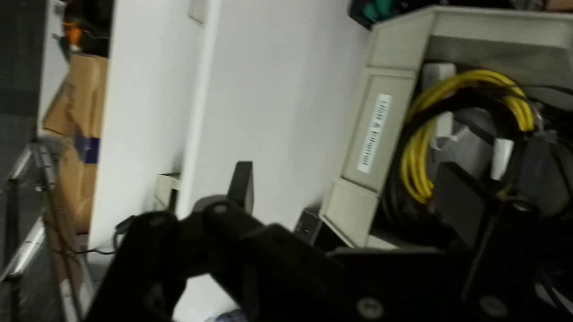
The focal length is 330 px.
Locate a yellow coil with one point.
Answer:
(418, 152)

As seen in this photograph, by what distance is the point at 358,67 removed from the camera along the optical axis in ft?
1.100

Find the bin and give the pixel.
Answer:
(396, 117)

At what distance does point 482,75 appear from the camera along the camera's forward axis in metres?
0.267
